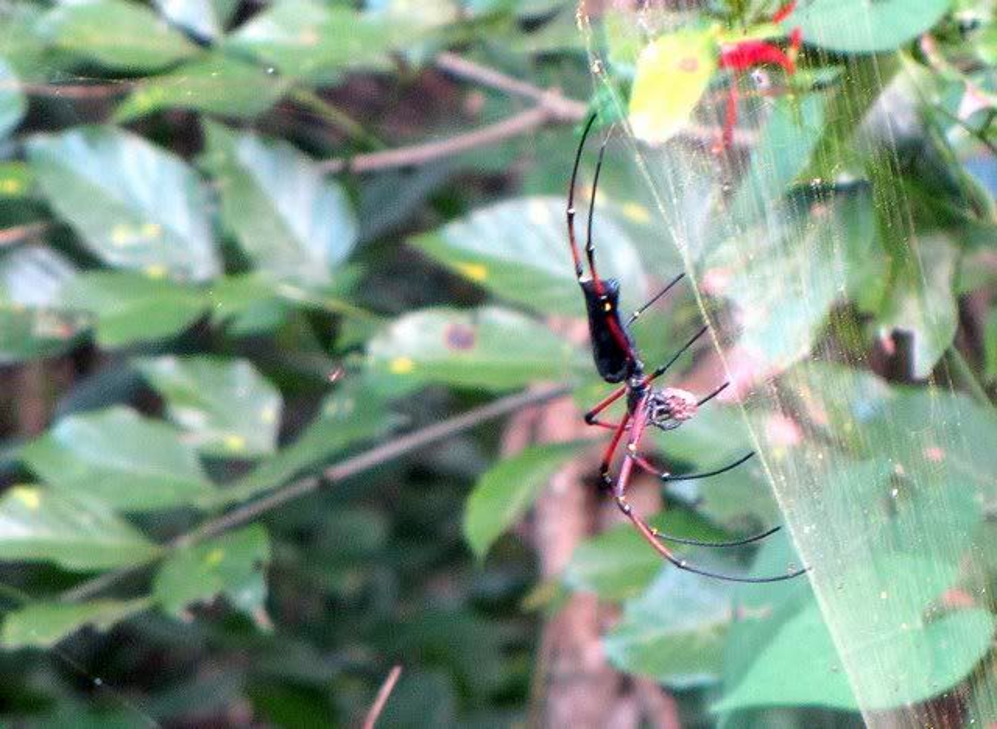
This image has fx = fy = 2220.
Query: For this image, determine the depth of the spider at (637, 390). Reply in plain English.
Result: About 65.6 cm from the camera.
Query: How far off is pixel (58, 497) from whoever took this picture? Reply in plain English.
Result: 97.9 cm from the camera.
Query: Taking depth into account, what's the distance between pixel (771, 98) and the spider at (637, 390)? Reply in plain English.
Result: Approximately 9.5 cm.
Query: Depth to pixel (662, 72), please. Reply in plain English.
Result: 63.3 cm from the camera.
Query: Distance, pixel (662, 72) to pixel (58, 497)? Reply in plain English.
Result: Around 44.6 cm.
